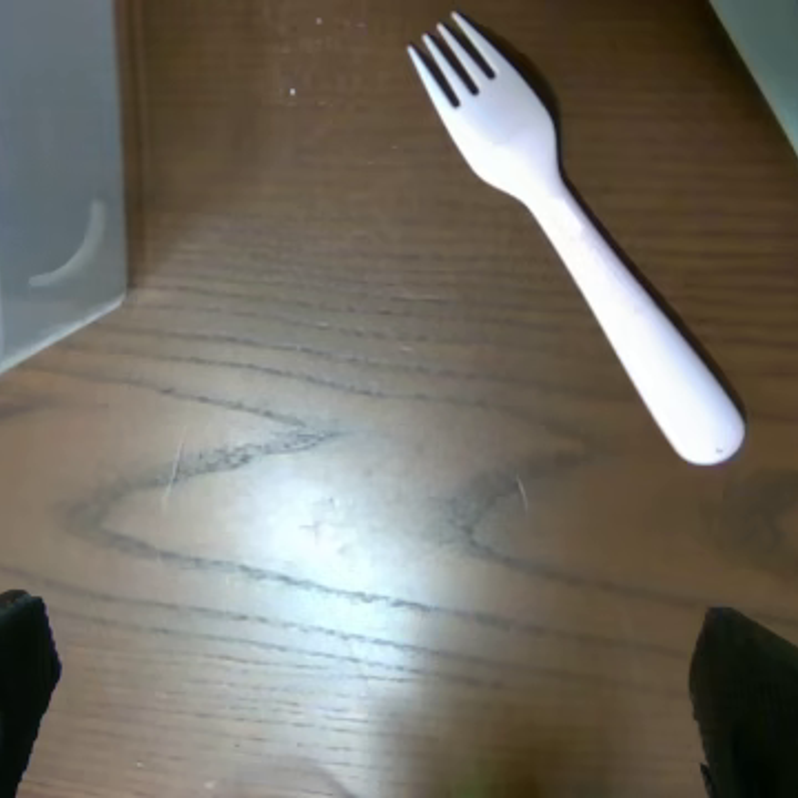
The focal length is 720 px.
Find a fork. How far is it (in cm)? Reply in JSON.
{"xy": [493, 111], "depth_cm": 20.5}
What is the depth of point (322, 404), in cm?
24.7
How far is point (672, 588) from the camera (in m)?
0.248
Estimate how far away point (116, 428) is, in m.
0.261
